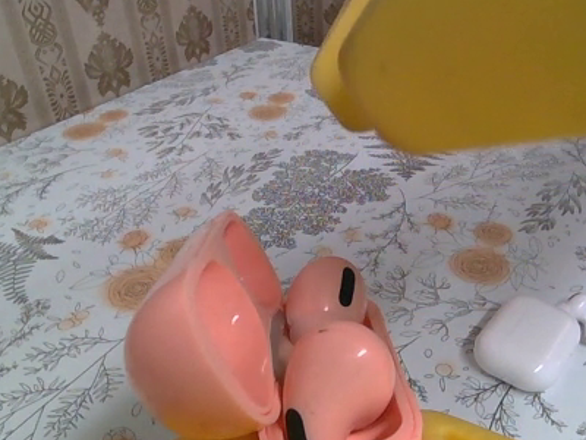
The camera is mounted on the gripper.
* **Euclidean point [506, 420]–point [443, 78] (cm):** 25.3
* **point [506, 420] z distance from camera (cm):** 26.9
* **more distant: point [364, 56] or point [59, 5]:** point [59, 5]
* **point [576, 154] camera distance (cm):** 49.1
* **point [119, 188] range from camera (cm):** 48.0
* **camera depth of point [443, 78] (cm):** 6.1
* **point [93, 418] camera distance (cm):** 28.6
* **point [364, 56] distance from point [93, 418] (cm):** 27.2
